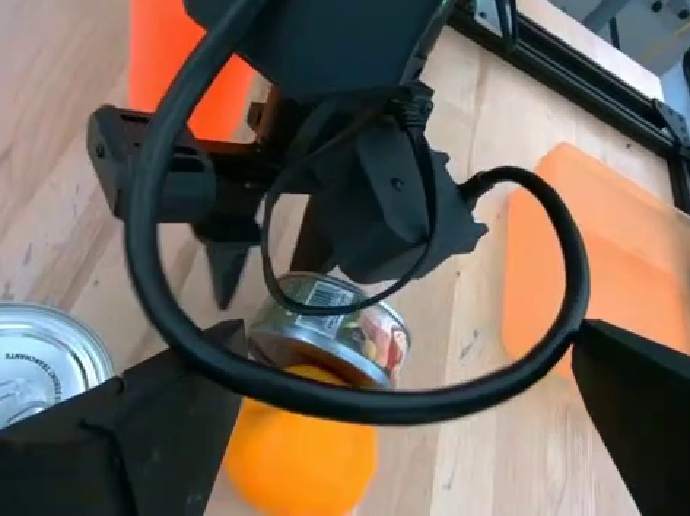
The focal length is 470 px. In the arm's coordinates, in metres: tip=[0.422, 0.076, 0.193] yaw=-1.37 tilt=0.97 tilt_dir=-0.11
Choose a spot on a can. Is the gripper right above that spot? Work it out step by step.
Can: pixel (5, 357)
Spot straight below the gripper: (275, 431)
Gap right in the image ≈ -0.114 m
Gap up in the image ≈ 0.025 m
Image right, in the arm's axes = (cos(yaw), sin(yaw)) = (cos(-1.37), sin(-1.37)) = (0.199, -0.980)
Image up, in the arm's axes = (-sin(yaw), cos(yaw)) = (0.980, 0.199)
Move = gap right · image right + gap up · image up = -0.114 · (0.199, -0.980) + 0.025 · (0.980, 0.199) = (0.002, 0.117) m
Goal = tip + move = (0.422, 0.076) + (0.002, 0.117) = (0.424, 0.193) m
Length of the move = √(0.002² + 0.117²) = 0.117 m
Lined up (within 0.02 m)? 0.117 ≥ 0.02, so no
